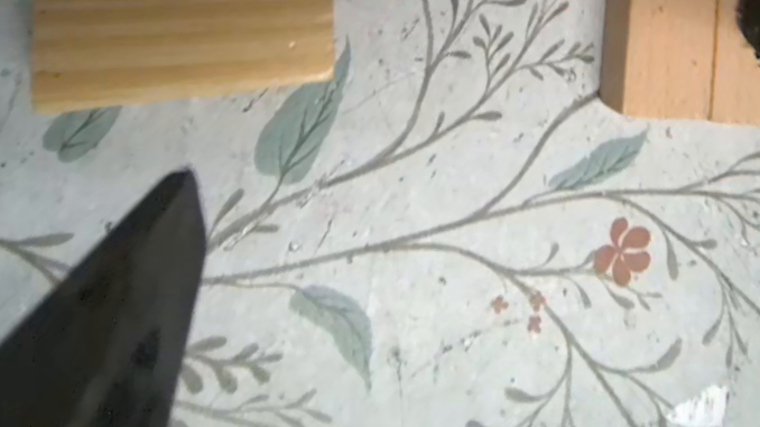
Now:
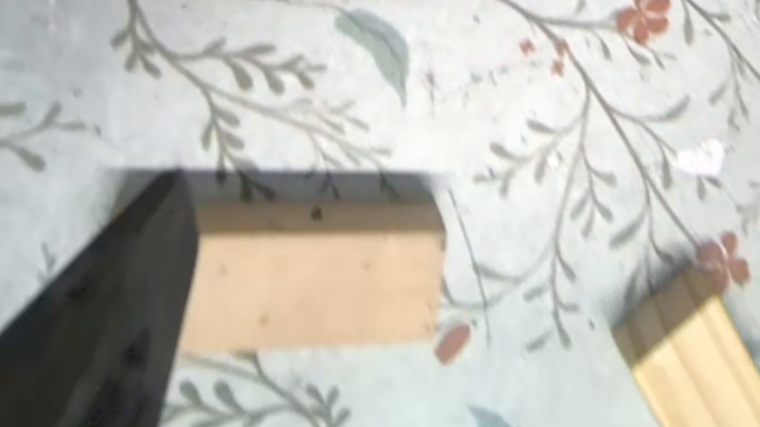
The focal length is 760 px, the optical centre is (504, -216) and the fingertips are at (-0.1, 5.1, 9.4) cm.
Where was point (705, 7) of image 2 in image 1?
[688, 235]
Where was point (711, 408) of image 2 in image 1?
out of view
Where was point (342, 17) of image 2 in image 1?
[297, 296]
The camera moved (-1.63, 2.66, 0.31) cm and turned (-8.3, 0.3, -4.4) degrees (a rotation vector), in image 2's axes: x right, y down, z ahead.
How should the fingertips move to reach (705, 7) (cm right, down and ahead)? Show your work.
Same point in image 1: (688, 235)
Lens distortion: small, but non-square pixels can throw off triangulation
Depth by eye ≈ 21.2 cm
Right of the camera ≈ 5.6 cm
Down from the camera ≈ 5.8 cm
From the fingertips = (right, down, depth) − fingertips = (5.6, 5.8, 21.2) − (-0.1, 5.1, 9.4) = (5.7, 0.7, 11.8) cm
Would the fingertips close on that exact spot? no
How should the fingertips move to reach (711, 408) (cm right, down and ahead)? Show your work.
Same point in image 1: out of view, so can't triangulate
Depth by eye ≈ 20.1 cm
Right of the camera ≈ 5.5 cm
Down from the camera ≈ 15.5 cm
From the fingertips = (right, down, depth) − fingertips = (5.5, 15.5, 20.1) − (-0.1, 5.1, 9.4) = (5.6, 10.4, 10.7) cm
Would the fingertips close on that exact spot? no
